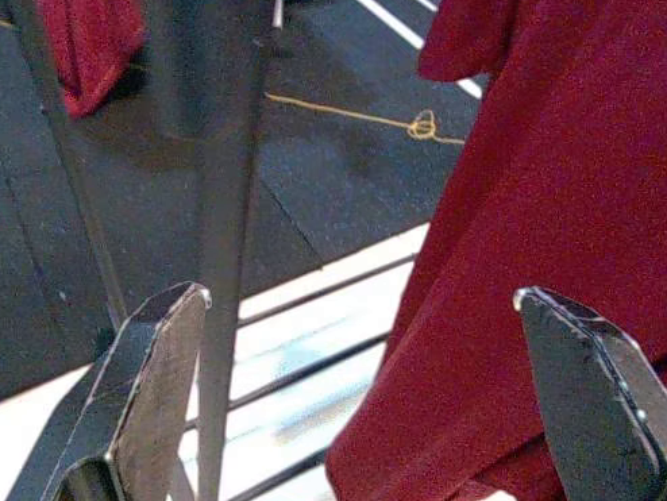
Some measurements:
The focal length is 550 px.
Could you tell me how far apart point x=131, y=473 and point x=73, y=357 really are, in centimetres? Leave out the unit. 86.1
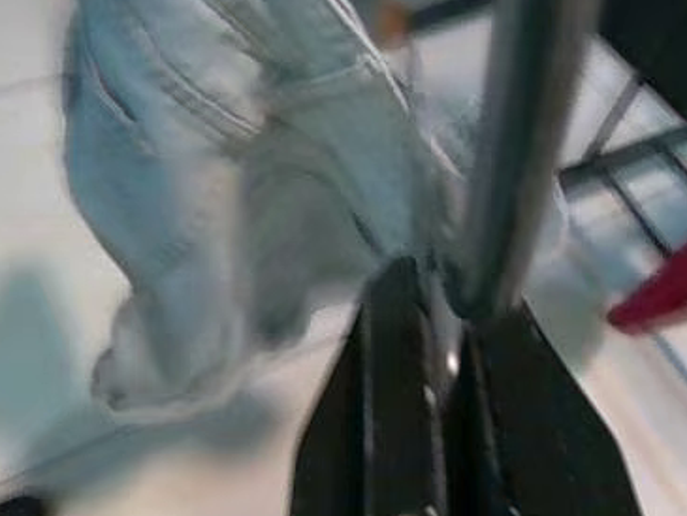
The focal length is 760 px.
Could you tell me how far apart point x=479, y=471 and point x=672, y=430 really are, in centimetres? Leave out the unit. 93.7
